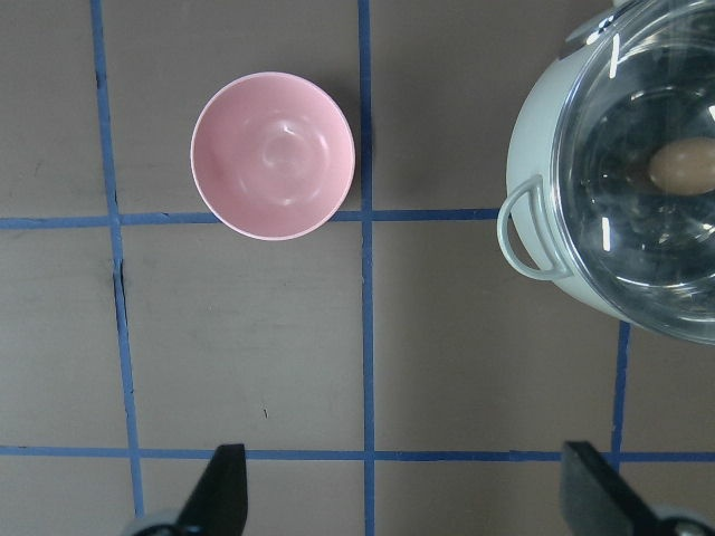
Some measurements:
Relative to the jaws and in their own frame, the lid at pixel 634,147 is 21 cm right, 13 cm up and 27 cm forward.
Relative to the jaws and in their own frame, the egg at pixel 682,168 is 23 cm right, 11 cm up and 24 cm forward.
